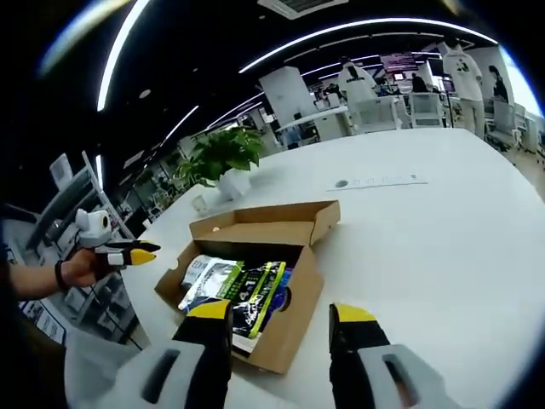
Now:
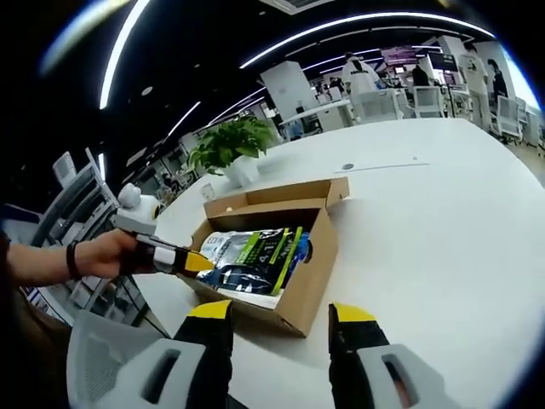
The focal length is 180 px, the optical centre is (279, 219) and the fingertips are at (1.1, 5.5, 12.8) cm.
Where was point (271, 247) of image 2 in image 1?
[253, 282]
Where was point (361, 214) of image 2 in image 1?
[352, 240]
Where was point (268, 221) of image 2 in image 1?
[252, 250]
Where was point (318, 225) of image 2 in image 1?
[299, 267]
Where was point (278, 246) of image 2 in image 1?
[258, 283]
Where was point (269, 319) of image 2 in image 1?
[247, 358]
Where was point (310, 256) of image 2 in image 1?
[288, 302]
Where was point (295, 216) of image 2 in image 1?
[279, 250]
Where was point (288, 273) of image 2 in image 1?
[267, 316]
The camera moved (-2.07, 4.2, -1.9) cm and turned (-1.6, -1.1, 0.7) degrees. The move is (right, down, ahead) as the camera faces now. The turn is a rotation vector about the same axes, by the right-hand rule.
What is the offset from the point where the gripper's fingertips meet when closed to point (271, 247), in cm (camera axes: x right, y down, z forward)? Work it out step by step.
Same point in image 1: (253, 282)
Lens distortion: too large to triangulate
Estimated depth: about 26.1 cm
Right of the camera = (x - centre x) * depth / focal length = (271 - 279) * 26.1 / 180 = -1.2 cm
Down from the camera = (y - centre y) * depth / focal length = (247 - 219) * 26.1 / 180 = 4.1 cm
Offset = (right, down, depth) - fingertips = (-1.2, 4.1, 26.1) - (1.1, 5.5, 12.8) = (-2.3, -1.4, 13.3) cm
Is that point where the fingertips would close? no
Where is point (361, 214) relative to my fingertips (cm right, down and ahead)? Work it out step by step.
Same point in image 1: (352, 240)
Lens distortion: too large to triangulate
Estimated depth: about 32.6 cm
Right of the camera: about 15.9 cm
Down from the camera: about -0.9 cm
Offset = (right, down, depth) - fingertips = (15.9, -0.9, 32.6) - (1.1, 5.5, 12.8) = (14.8, -6.4, 19.8) cm
Is that point where the fingertips would close? no
